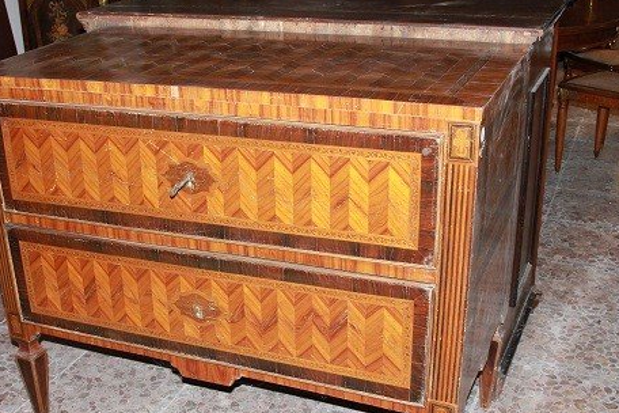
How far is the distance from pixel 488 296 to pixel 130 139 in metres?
0.90

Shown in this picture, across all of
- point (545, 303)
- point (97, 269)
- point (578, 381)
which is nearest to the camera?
point (97, 269)

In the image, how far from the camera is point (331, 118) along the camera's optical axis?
5.32ft

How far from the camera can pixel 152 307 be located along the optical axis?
195 centimetres

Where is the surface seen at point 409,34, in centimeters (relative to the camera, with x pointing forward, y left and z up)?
(210, -24, 42)

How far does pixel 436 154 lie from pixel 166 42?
915 mm

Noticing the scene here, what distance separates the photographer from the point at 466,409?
7.88ft

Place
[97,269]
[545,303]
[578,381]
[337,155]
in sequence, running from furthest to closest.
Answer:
[545,303] > [578,381] > [97,269] > [337,155]

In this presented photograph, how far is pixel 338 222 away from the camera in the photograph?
5.53 feet

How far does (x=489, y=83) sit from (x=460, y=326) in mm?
483

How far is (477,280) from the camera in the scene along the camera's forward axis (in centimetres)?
176

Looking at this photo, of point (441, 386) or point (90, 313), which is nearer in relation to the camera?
point (441, 386)

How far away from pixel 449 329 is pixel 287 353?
38cm

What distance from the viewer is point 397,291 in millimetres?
1689

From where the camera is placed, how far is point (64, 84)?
1.82 meters

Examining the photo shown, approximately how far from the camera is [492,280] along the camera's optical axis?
2.00 meters

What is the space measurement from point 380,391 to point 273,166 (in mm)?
539

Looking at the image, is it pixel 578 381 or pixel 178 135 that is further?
pixel 578 381

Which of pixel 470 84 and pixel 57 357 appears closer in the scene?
pixel 470 84

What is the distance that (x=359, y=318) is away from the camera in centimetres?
174

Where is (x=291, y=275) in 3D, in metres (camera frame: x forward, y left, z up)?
(1.77, 0.04, -0.15)

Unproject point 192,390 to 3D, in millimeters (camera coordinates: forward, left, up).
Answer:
(2506, 359, -563)

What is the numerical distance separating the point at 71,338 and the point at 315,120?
936mm
